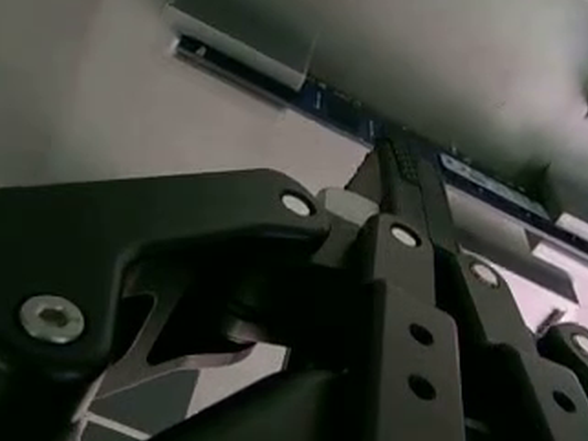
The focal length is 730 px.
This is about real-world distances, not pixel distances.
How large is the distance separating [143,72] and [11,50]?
0.119 feet

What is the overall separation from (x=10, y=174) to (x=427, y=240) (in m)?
0.146

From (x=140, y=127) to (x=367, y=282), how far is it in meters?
0.123

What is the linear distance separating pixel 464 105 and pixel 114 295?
136 millimetres

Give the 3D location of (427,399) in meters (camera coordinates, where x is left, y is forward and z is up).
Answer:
(-0.016, 0.085, -0.021)

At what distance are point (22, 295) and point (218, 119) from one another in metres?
0.132

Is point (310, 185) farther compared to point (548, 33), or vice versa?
point (310, 185)

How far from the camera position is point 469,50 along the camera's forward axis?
18.9 centimetres

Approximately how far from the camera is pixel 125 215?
0.100 meters

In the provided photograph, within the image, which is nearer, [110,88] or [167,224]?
[167,224]

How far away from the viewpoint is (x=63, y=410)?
0.077m

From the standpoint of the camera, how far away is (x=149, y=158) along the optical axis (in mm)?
215

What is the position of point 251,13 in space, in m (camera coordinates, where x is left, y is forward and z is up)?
(0.011, 0.189, 0.053)

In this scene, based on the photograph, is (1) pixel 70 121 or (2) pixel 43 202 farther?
(1) pixel 70 121

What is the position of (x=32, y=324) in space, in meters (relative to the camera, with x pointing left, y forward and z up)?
(0.027, 0.076, -0.011)

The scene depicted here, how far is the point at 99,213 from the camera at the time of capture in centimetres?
9.7

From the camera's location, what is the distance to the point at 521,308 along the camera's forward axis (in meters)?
0.217

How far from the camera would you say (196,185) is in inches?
4.45

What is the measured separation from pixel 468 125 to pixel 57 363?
151 millimetres

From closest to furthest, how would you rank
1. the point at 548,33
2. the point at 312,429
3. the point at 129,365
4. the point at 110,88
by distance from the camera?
the point at 312,429 < the point at 129,365 < the point at 548,33 < the point at 110,88

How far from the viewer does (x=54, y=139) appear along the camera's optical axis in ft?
0.707

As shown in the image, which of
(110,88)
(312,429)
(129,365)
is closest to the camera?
(312,429)

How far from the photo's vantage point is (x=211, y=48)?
17.3cm
